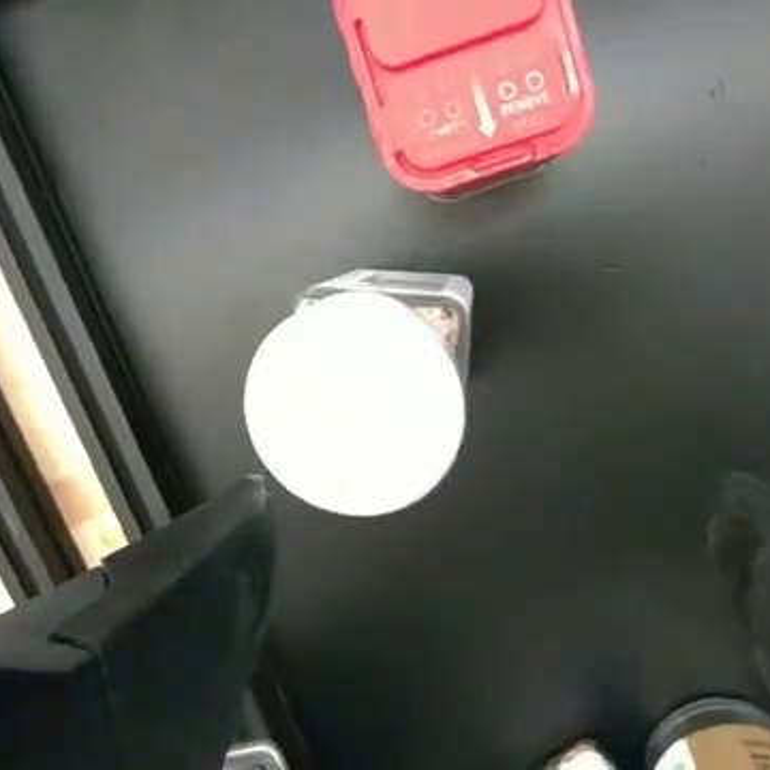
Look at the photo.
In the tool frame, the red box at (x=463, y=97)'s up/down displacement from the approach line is 2.6 in up.
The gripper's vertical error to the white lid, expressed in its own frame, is 0.2 in up.
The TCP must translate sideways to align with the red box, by 0.1 in left.
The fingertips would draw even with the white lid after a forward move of 1.4 in.
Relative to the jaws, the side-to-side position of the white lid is 1.0 in left.
